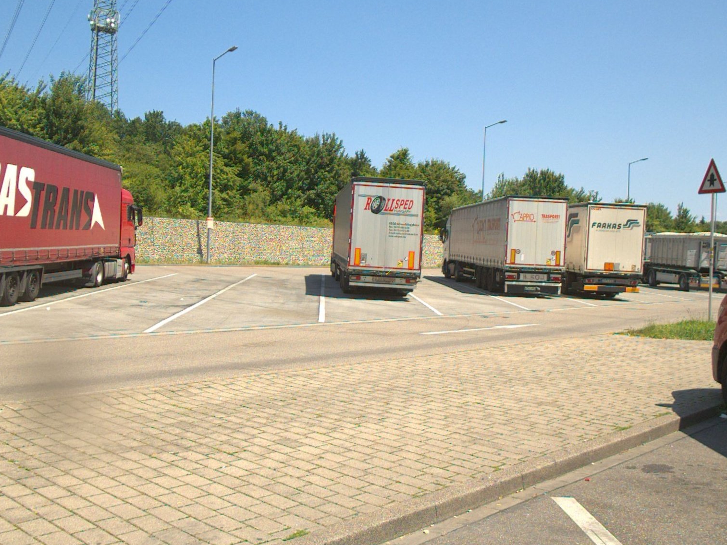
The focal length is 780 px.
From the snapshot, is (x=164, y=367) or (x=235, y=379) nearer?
(x=235, y=379)

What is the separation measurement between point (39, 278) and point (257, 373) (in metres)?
13.6

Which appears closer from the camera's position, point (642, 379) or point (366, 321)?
point (642, 379)

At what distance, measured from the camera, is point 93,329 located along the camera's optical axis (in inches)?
604

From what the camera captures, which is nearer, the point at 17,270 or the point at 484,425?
the point at 484,425

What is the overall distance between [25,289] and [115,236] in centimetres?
809

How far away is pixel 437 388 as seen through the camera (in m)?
8.51

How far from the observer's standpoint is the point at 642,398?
27.9 ft

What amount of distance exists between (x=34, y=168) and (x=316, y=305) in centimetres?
864

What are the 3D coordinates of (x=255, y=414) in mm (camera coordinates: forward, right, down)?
(6890, -959, 1203)

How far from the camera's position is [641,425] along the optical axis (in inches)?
281

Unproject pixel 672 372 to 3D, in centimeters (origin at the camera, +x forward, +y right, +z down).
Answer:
(1042, 409, 127)

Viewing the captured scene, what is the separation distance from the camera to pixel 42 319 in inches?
647

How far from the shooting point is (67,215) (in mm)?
21895

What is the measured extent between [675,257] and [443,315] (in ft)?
102

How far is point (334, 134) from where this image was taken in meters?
63.2

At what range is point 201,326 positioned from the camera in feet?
54.8

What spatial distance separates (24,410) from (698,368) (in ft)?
28.4

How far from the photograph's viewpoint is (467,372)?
31.9 ft

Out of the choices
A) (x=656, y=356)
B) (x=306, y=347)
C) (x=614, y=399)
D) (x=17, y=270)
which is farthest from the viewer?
(x=17, y=270)

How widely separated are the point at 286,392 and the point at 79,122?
1629 inches

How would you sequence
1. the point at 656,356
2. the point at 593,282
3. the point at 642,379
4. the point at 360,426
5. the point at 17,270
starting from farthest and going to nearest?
the point at 593,282, the point at 17,270, the point at 656,356, the point at 642,379, the point at 360,426

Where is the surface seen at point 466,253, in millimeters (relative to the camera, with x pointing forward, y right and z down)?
(40814, 5408, -931)
